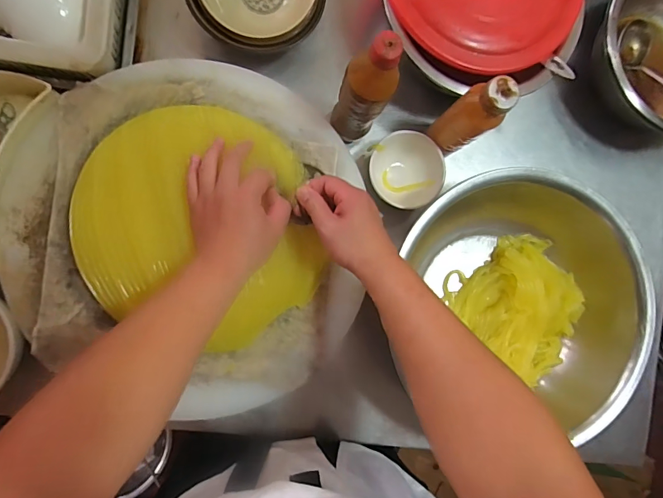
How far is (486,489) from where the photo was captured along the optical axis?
30.1 cm

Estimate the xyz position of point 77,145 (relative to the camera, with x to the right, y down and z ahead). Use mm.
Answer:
(-313, -128, 515)

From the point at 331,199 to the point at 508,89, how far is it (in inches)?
9.09

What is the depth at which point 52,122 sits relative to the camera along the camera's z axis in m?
0.514

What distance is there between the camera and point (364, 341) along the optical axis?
2.081ft

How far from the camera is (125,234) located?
476 mm

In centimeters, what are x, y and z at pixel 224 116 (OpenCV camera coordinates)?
(-13.2, -16.3, 51.2)

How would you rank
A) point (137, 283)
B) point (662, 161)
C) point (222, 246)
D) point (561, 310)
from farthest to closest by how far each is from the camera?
point (662, 161) > point (561, 310) > point (137, 283) > point (222, 246)

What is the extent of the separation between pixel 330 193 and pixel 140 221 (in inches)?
8.72

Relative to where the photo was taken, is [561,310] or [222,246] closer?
[222,246]

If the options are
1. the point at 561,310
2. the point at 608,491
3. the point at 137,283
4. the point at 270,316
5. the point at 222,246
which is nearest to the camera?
the point at 222,246

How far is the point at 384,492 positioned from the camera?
48.6 centimetres

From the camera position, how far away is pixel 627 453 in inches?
26.89

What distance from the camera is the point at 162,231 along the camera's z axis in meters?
0.485

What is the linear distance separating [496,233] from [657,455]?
1688 mm

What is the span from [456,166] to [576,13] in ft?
0.834

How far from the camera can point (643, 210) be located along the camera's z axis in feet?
2.307

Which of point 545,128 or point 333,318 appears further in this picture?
point 545,128

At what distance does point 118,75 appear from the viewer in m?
0.527

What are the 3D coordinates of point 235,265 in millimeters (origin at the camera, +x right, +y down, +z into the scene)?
(-103, 18, 441)

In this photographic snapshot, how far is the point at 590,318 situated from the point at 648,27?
1.651 ft

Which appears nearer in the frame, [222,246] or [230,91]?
[222,246]
